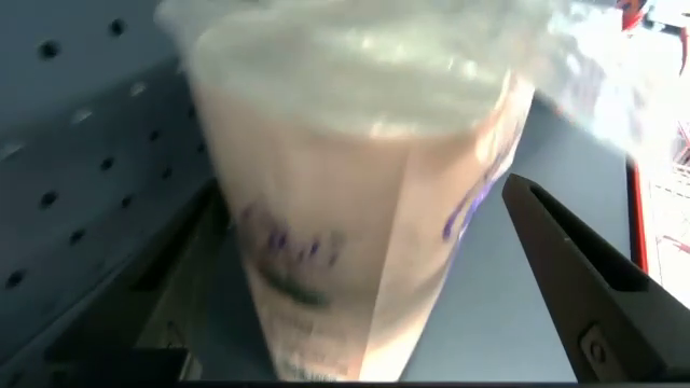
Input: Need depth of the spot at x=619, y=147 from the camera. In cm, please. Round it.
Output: 38 centimeters.
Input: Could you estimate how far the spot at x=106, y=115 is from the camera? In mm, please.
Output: 145 millimeters.
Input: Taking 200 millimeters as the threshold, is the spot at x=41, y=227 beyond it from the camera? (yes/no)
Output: No.
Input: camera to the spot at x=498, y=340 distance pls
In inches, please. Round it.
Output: 9 inches.
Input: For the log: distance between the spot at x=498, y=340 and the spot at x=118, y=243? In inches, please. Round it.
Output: 9 inches.
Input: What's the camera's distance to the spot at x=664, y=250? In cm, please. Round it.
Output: 29 centimeters.
